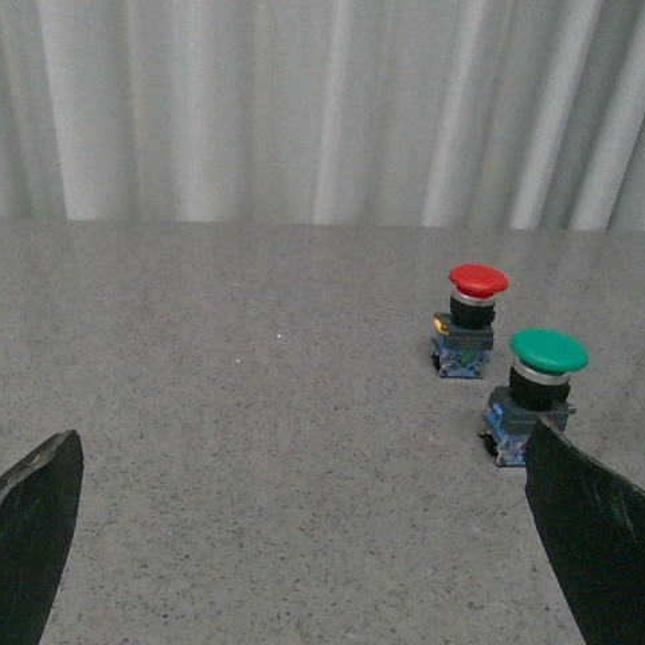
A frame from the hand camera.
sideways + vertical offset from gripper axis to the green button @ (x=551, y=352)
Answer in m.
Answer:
Right by 0.151 m; down by 0.079 m.
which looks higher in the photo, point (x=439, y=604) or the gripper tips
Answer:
The gripper tips.
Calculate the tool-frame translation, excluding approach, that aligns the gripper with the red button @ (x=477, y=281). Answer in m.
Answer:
Right by 0.144 m; down by 0.078 m.
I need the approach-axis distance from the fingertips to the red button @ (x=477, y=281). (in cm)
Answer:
24.2 cm.
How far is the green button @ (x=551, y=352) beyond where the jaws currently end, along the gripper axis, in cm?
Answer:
15.7 cm.
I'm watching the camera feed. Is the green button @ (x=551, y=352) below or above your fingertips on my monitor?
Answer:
Above.
